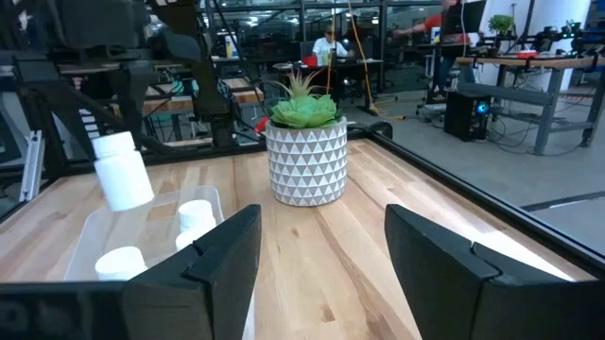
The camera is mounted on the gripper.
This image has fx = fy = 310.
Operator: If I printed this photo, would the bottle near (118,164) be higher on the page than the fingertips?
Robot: Yes.
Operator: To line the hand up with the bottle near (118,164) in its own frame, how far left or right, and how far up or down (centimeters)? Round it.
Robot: It's 17 centimeters to the left and 4 centimeters down.
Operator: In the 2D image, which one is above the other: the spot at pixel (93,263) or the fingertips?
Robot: The fingertips appear above the spot at pixel (93,263) in the 2D image.
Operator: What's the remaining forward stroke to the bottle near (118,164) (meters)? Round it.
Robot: Around 0.16 meters forward.
